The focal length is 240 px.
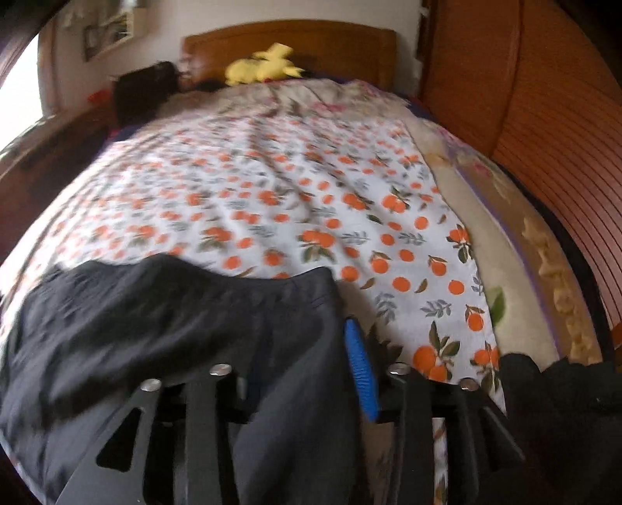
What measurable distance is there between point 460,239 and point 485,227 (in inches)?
2.72

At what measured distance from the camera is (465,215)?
12.06 inches

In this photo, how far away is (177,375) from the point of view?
0.164 meters

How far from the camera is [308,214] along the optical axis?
1.113 feet

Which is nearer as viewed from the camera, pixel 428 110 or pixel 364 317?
pixel 364 317

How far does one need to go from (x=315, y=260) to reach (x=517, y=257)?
29.3 centimetres

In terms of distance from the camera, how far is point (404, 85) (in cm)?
124.5

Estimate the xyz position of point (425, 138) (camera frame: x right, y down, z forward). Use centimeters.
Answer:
(28.3, -31.3, 48.5)

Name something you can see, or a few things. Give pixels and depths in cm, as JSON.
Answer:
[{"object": "garment", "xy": [175, 323], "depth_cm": 19.0}]

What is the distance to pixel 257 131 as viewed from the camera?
58.9 centimetres

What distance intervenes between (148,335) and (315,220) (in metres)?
0.254

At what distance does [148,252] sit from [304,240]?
0.230m

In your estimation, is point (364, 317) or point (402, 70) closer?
point (364, 317)

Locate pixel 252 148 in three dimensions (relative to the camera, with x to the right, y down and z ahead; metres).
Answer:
(-0.138, -0.271, 0.498)

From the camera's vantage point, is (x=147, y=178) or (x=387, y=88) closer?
(x=147, y=178)

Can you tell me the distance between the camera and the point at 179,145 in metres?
0.567

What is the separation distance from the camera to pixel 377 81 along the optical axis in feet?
3.894

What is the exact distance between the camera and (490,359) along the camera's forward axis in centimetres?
18.0
